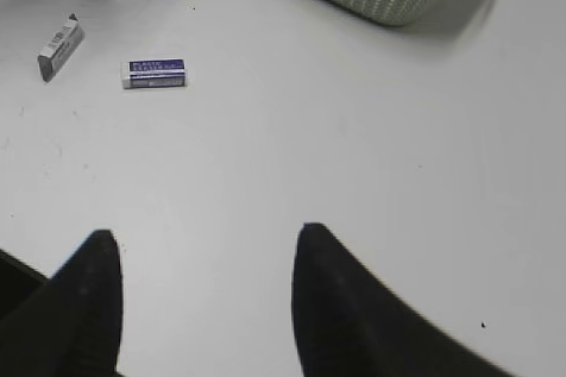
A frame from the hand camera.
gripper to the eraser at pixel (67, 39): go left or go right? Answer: left
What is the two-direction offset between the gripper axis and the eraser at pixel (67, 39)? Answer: Shift 4.1 in left and 1.3 in down.
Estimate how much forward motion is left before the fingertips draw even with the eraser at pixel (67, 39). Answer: 13.6 in more.
